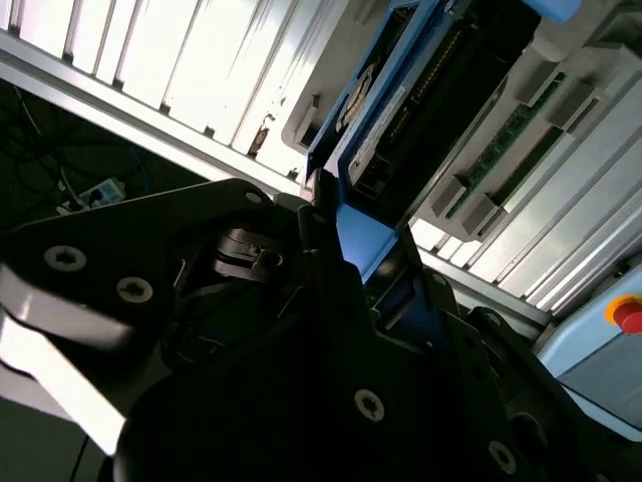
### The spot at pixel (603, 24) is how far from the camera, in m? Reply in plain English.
Along the camera's viewing axis, the spot at pixel (603, 24) is 0.286 metres out.

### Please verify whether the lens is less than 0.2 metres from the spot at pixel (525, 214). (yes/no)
No.

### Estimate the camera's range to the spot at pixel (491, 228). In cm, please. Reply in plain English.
The spot at pixel (491, 228) is at a depth of 34.6 centimetres.

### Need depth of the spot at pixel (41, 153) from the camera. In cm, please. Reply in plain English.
Measured from the camera, the spot at pixel (41, 153) is 119.7 centimetres away.

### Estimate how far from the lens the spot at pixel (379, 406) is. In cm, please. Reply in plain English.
The estimated depth of the spot at pixel (379, 406) from the camera is 6.8 centimetres.

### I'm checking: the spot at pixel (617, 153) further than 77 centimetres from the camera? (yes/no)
No.

